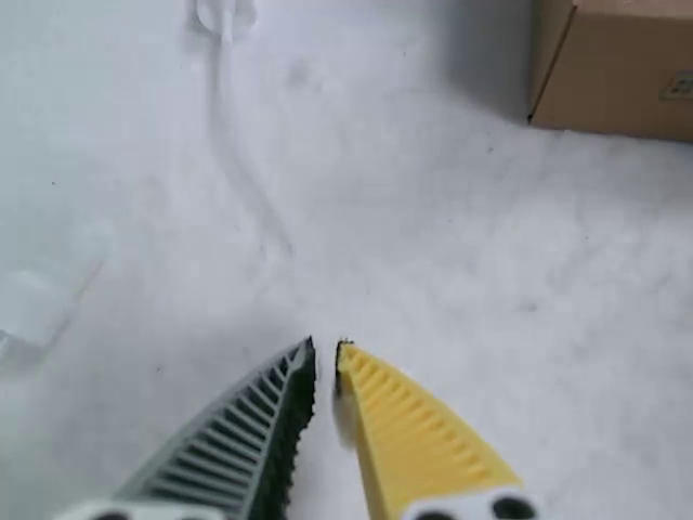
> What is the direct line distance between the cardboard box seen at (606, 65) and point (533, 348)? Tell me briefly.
That's roughly 10.3 cm.
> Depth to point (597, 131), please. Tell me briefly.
20.6 cm.
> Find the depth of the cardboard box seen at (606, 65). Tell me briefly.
The depth is 16.9 cm.
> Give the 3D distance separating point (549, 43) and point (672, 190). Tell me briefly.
It's about 8.0 cm.
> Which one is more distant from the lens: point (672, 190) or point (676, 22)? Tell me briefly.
Farther: point (672, 190)
